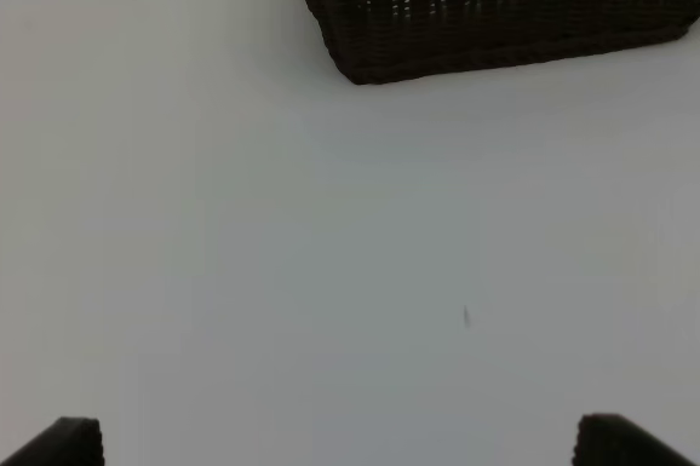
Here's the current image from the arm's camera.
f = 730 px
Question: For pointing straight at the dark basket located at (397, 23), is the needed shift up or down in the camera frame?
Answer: Up.

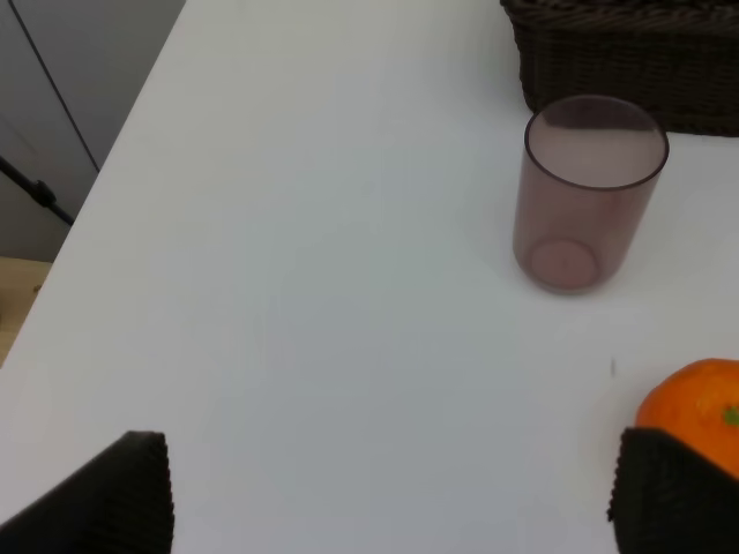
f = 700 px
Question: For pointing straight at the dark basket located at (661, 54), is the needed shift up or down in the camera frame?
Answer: Up.

